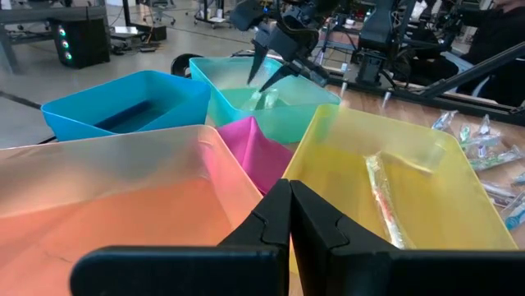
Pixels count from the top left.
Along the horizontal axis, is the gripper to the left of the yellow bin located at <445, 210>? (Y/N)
Y.
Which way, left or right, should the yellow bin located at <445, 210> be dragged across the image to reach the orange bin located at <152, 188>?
Left.
